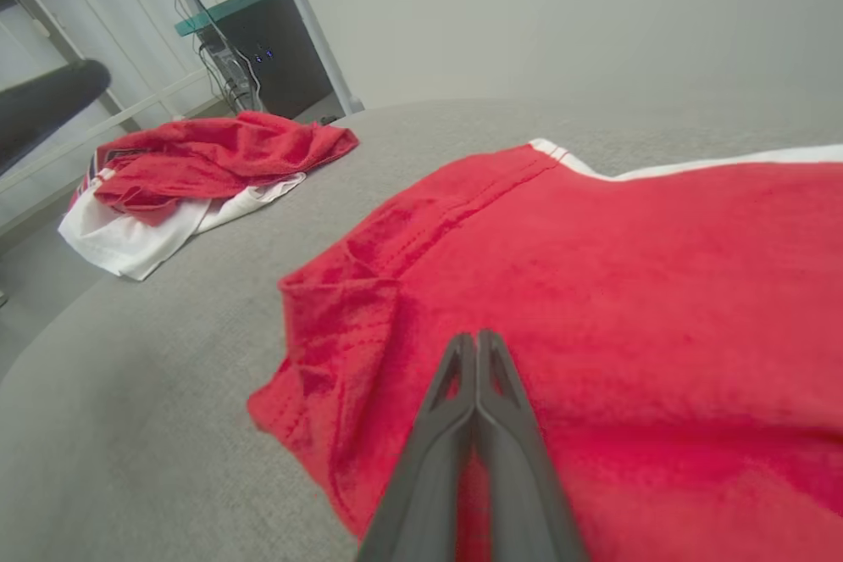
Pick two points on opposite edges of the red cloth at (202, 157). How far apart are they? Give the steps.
Physical span ≈ 17.5 cm
Opposite edges: (97, 196), (299, 123)
Span in pixels = sqrt((299 - 97)^2 + (196 - 123)^2) = 215 px
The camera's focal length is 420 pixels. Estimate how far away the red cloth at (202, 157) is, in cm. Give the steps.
Depth = focal length * physical span / span in pixels = 420 * 17.5 / 215 = 34.2 cm
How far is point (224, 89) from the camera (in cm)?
187.1
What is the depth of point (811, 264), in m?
0.09
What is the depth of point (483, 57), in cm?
73.4
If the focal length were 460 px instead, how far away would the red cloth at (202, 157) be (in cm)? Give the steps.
Depth = focal length * physical span / span in pixels = 460 * 17.5 / 215 = 37.4 cm
